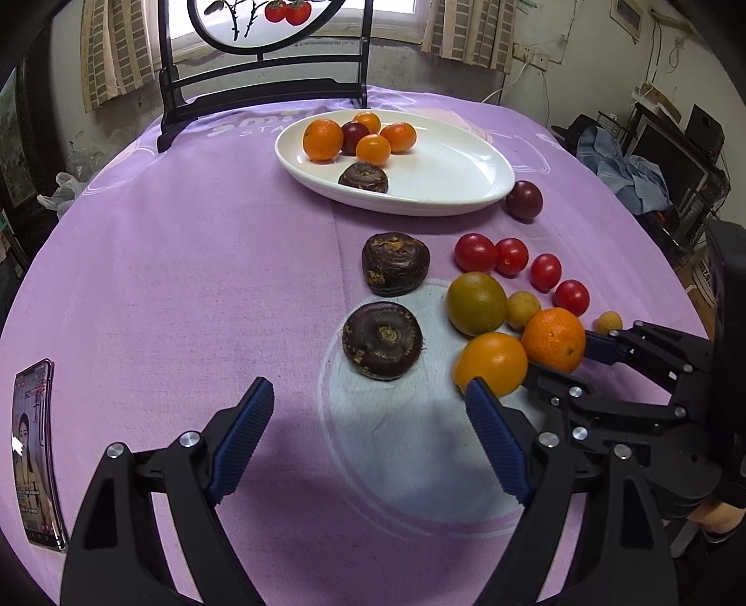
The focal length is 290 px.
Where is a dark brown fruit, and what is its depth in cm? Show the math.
Position in the image: (382, 335)
Opposite edges: (358, 308), (407, 370)
Size in the image = √((407 - 358)² + (370 - 308)²) = 79 px
Real size ≈ 4.2 cm
Distance = focal length · real size / size in the image = 290 · 4.2 / 79 = 15.4 cm
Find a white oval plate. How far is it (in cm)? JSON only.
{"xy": [452, 173], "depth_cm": 28.5}
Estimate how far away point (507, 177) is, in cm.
24.9
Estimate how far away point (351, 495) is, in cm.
11.5
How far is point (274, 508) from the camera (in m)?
0.108
